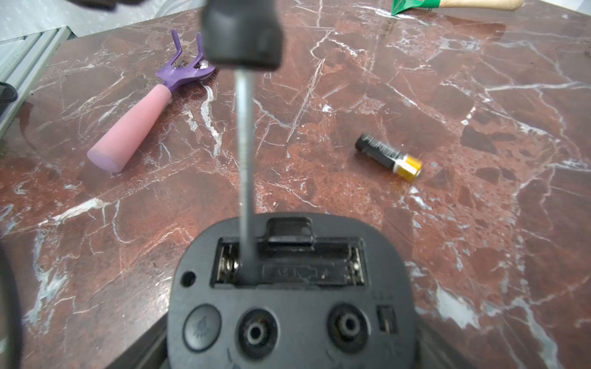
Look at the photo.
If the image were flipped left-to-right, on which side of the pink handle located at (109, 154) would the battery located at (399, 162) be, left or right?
Left.
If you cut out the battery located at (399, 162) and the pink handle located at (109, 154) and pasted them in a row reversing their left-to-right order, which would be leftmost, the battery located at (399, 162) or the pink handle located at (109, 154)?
The battery.
